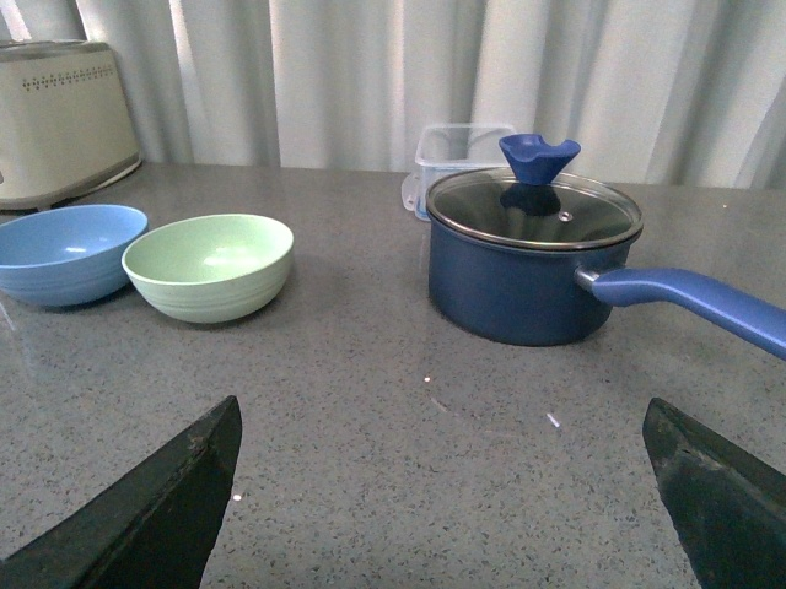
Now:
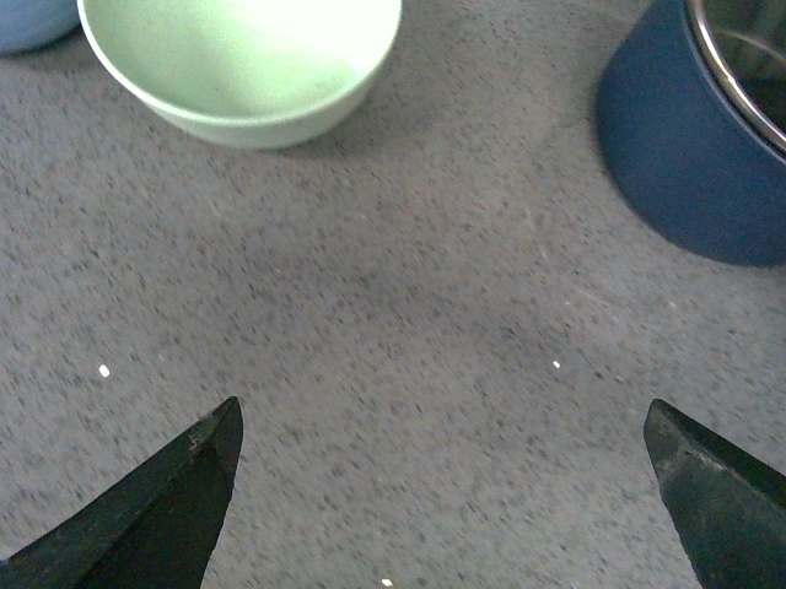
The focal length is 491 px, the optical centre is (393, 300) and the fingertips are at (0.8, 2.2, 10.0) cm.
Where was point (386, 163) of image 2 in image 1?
[296, 329]
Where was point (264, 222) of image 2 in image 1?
[211, 363]
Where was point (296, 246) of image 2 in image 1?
[232, 371]
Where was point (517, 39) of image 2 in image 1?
[379, 273]
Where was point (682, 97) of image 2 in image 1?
[458, 252]
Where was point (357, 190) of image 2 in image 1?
[276, 342]
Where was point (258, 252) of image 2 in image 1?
[204, 377]
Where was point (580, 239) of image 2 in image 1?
[430, 348]
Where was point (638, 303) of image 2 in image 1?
[479, 373]
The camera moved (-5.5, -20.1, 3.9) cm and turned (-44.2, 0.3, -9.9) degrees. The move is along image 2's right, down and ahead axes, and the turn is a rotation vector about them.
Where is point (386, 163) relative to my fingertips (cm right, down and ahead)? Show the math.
Same point in image 1: (296, 329)
Lens distortion: small
With the camera's turn undone = (296, 329) rotated by (44.2, -0.3, 9.9) degrees = (297, -150)
Shift in y = -150 − 163 = -313 px
Pixels from centre = -150 − 300 = -450 px
Depth = (focal length × move down − pixels from centre × move ahead) / shift = (491 × (-20.1) − (-450) × 3.9) / (-313) = (-9869.1 − (-1755)) / (-313) = -8114.1 / (-313) = 25.9 cm
Right of the camera = (x − centre x) × depth / focal length = (386 − 393) × 25.9 / 491 = -0.4 cm
Down from the camera = (y − centre y) × depth / focal length = (163 − 300) × 25.9 / 491 = -7.2 cm
From the fingertips = (right, down, depth) − fingertips = (-0.4, -7.2, 25.9) − (0.8, 2.2, 10.0) = (-1.2, -9.4, 15.9) cm
Between the fingers? no
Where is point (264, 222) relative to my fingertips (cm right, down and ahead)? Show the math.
Same point in image 1: (211, 363)
Lens distortion: small
With the camera's turn undone = (211, 363) rotated by (44.2, -0.3, 9.9) degrees = (187, -115)
Shift in y = -115 − 222 = -337 px
Pixels from centre = -115 − 300 = -415 px
Depth = (focal length × move down − pixels from centre × move ahead) / shift = (491 × (-20.1) − (-415) × 3.9) / (-337) = (-9869.1 − (-1618.5)) / (-337) = -8250.6 / (-337) = 24.5 cm
Right of the camera = (x − centre x) × depth / focal length = (264 − 393) × 24.5 / 491 = -6.4 cm
Down from the camera = (y − centre y) × depth / focal length = (222 − 300) × 24.5 / 491 = -3.9 cm
From the fingertips = (right, down, depth) − fingertips = (-6.4, -3.9, 24.5) − (0.8, 2.2, 10.0) = (-7.2, -6.1, 14.5) cm
Between the fingers? no
